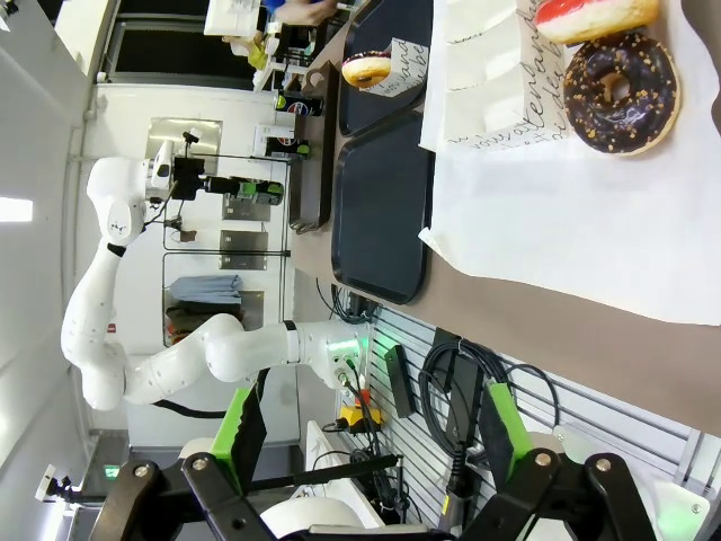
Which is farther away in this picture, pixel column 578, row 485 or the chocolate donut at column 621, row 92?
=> the chocolate donut at column 621, row 92
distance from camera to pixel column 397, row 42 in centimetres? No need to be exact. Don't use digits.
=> forty-seven centimetres
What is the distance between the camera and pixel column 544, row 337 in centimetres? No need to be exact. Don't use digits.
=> thirty-three centimetres
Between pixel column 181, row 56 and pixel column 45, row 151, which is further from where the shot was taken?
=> pixel column 181, row 56
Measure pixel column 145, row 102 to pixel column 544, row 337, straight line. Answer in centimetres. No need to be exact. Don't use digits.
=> four hundred eight centimetres
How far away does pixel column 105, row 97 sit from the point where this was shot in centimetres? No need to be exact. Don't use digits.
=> three hundred nine centimetres
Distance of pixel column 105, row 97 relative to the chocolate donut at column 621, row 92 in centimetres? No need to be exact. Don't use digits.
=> four hundred twenty centimetres
